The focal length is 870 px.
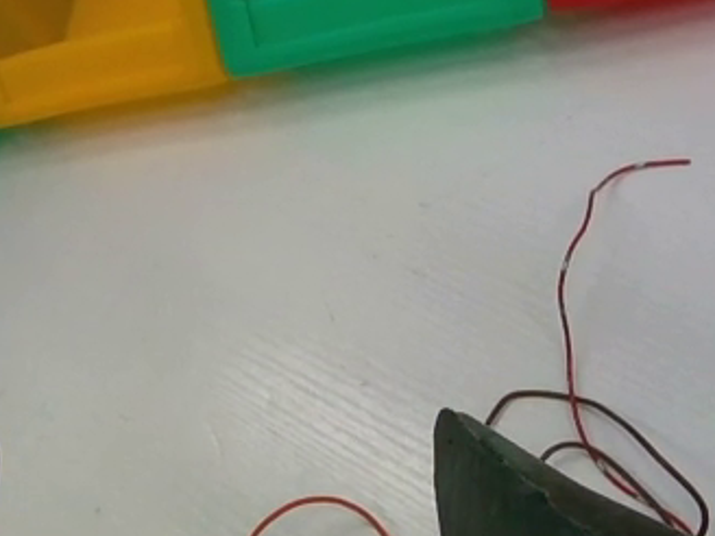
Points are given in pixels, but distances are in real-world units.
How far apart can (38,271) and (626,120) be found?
0.243 metres

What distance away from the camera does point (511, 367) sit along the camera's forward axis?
28.5 centimetres

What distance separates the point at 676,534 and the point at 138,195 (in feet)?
1.011

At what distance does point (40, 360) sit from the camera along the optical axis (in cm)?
34.3

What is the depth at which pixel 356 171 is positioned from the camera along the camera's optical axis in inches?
13.38

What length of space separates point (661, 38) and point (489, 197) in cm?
8.3

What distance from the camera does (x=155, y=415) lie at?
315 millimetres

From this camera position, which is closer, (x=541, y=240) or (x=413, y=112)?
(x=541, y=240)

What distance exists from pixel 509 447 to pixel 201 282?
0.229m

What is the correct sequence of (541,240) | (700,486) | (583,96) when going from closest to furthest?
(700,486)
(541,240)
(583,96)

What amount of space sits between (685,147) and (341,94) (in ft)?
0.431

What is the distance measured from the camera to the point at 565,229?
302 mm

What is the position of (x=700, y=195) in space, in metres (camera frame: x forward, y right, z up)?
(0.295, 0.109, 0.023)

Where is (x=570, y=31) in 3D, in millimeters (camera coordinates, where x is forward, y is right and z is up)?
(340, 78, 88)

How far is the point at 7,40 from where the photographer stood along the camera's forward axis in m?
0.384

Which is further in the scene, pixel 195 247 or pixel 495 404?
pixel 195 247

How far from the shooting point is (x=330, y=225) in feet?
1.087

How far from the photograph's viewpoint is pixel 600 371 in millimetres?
277

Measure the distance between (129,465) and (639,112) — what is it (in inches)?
8.67

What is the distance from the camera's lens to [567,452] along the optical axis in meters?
0.268

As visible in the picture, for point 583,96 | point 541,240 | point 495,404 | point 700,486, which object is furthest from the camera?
point 583,96

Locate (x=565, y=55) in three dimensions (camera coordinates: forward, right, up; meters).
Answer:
(0.335, 0.075, 0.078)

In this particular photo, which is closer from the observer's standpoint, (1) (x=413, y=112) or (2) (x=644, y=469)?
(2) (x=644, y=469)
